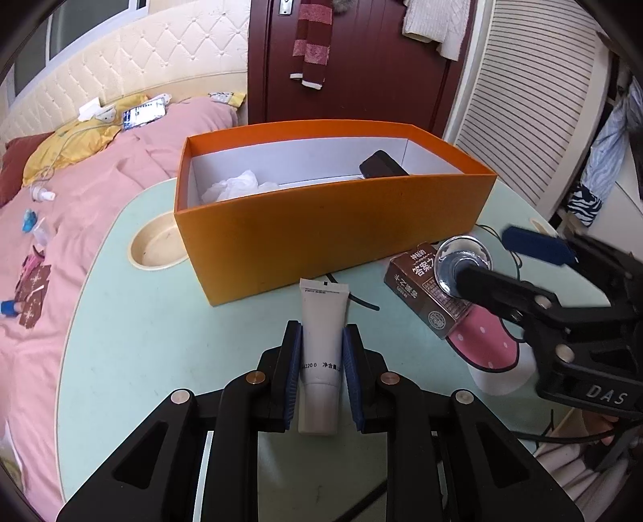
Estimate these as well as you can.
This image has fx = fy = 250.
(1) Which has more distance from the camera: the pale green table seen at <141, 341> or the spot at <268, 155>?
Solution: the spot at <268, 155>
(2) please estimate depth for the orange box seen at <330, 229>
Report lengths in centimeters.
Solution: about 13.1 cm
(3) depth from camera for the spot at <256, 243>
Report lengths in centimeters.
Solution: about 11.8 cm
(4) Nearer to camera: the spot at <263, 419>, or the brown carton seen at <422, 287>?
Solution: the spot at <263, 419>
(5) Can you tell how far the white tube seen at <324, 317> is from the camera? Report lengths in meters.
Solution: about 0.120 m
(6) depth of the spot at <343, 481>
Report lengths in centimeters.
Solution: about 7.9 cm
